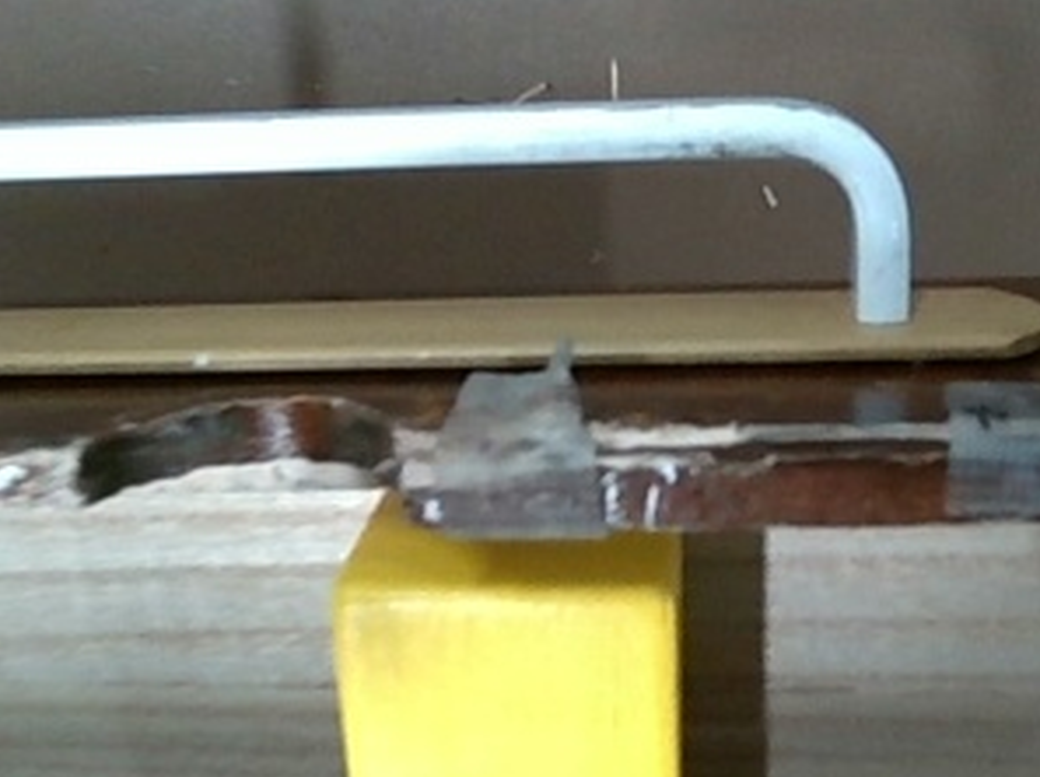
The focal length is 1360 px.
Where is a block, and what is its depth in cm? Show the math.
Pixel: (512, 701)
Endpoints: (336, 685), (679, 690)
Apparent size = sqrt((679 - 336)^2 + (690 - 685)^2) = 343 px
Actual size: about 4.9 cm
Distance = focal length * actual size / apparent size = 1360 * 4.9 / 343 = 19.4 cm
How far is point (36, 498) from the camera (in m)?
0.164
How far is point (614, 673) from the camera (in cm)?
19.0
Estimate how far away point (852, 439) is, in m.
0.159
